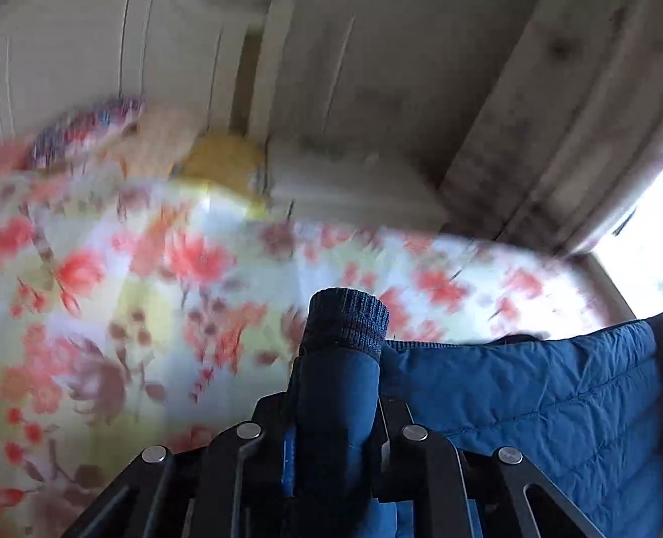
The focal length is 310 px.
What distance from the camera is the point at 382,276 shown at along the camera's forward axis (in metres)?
0.385

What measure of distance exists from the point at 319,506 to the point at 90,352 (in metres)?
0.219

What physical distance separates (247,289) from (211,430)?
0.153 m

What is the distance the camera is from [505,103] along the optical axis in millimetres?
725

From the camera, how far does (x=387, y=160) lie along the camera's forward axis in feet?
3.442

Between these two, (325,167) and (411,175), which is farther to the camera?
(411,175)

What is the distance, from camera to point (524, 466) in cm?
5.4

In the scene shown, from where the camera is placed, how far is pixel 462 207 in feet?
3.012

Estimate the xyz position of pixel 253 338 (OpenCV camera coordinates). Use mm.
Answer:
(-73, 64, 279)

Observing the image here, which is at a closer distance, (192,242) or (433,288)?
(192,242)

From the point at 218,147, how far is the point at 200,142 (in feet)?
0.217

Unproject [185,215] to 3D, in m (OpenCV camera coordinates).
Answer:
(-0.173, -0.066, 0.339)

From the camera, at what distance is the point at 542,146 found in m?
0.699

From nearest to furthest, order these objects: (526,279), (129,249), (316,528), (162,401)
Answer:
(316,528) < (162,401) < (129,249) < (526,279)

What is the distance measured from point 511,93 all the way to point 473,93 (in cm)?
27.5

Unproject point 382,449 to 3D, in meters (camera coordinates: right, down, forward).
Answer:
(0.014, 0.048, 0.071)

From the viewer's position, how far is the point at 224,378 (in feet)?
0.800

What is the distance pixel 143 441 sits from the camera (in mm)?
171

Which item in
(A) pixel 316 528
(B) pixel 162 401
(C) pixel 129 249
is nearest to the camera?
(A) pixel 316 528

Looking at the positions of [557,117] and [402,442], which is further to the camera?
[557,117]

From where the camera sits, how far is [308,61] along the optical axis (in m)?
0.818

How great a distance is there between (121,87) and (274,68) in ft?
1.646

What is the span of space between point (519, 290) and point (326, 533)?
0.506 metres
